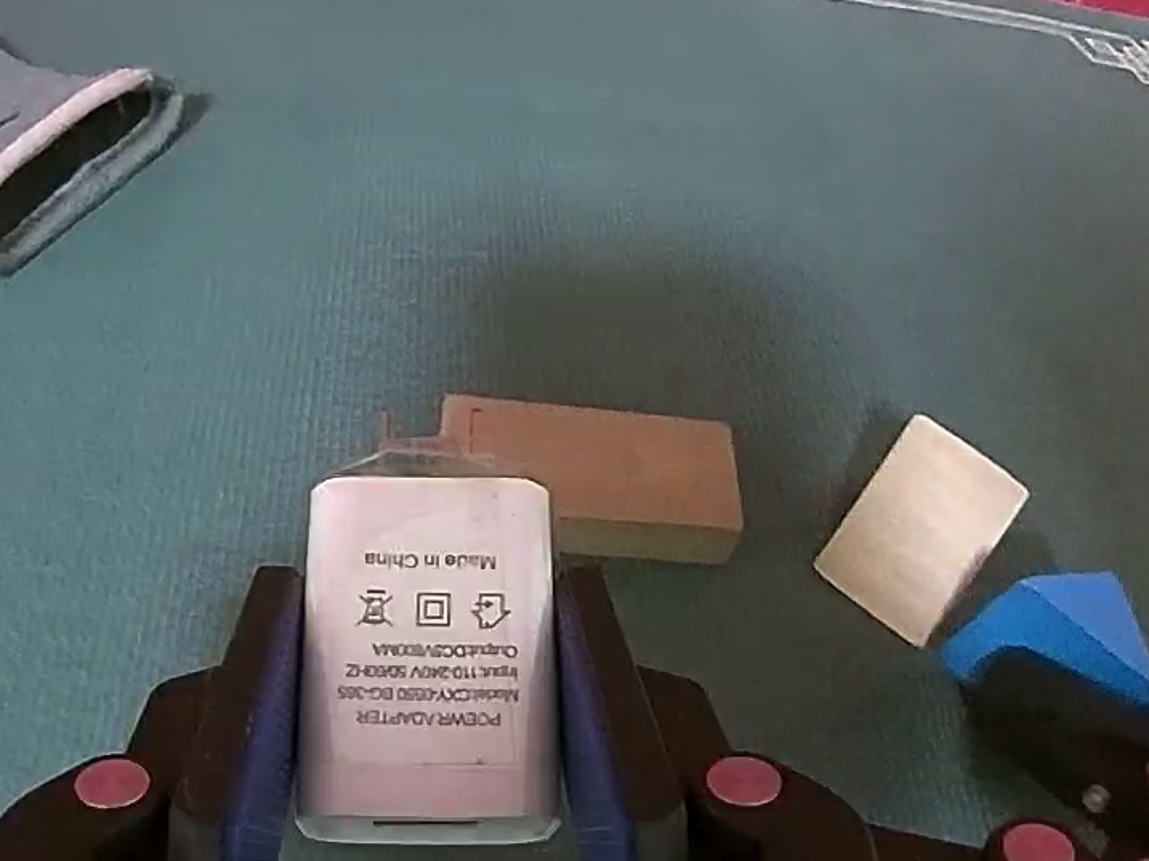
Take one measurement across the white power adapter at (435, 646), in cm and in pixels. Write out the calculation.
True span ≈ 2.9 cm
Endpoints: (303, 646), (555, 646)
Apparent span = 555 − 303 = 252 px
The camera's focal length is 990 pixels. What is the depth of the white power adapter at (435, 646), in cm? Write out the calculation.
Distance = focal length × true span / apparent span = 990 × 2.9 / 252 = 11.4 cm
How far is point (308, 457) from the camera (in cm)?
20.5
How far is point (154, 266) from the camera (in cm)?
24.5
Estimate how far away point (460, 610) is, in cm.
10.9
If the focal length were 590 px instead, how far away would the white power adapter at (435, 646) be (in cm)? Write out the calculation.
Distance = focal length × true span / apparent span = 590 × 2.9 / 252 = 6.8 cm
